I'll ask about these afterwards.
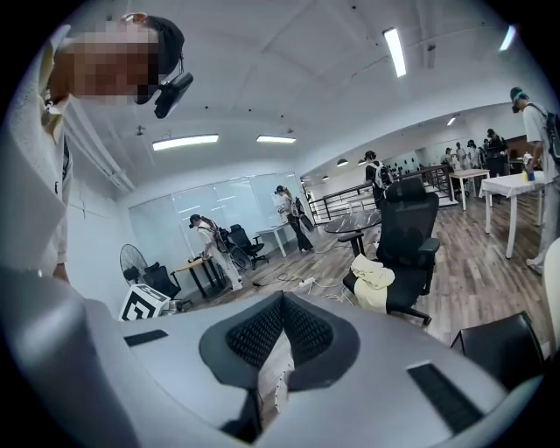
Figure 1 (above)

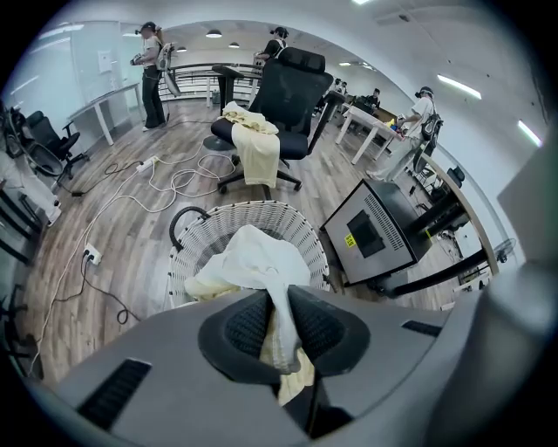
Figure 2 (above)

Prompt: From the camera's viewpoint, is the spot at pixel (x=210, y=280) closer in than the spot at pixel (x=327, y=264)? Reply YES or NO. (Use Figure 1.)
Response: NO.

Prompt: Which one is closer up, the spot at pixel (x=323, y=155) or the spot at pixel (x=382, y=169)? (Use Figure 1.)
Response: The spot at pixel (x=382, y=169).

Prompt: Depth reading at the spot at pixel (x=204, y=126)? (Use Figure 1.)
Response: 2.86 metres.

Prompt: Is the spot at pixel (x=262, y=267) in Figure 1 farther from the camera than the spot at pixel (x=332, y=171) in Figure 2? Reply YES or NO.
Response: YES.

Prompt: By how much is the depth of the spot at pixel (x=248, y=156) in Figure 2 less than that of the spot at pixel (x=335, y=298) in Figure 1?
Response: 0.76 metres.

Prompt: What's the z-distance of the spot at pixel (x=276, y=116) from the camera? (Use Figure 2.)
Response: 0.89 metres.

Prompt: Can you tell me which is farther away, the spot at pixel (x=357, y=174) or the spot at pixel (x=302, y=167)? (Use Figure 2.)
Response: The spot at pixel (x=357, y=174).

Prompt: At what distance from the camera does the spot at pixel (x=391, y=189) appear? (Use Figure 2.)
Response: 0.62 metres.

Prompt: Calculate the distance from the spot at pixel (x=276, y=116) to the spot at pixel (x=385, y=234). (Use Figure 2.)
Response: 1.10 metres.

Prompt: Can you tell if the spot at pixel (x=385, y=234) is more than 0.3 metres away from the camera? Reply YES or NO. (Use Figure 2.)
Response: YES.

